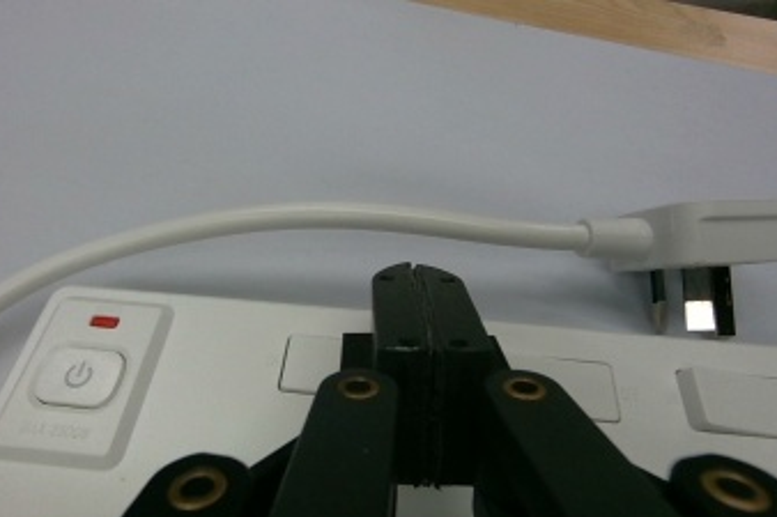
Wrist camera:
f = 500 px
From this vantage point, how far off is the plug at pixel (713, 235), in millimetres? 123 mm
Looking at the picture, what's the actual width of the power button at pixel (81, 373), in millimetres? 18 mm
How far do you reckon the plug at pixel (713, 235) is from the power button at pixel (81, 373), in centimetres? 15.3 cm
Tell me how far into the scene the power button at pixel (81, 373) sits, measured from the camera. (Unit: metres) 0.110 m
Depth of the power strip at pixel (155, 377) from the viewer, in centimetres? 11.0 cm
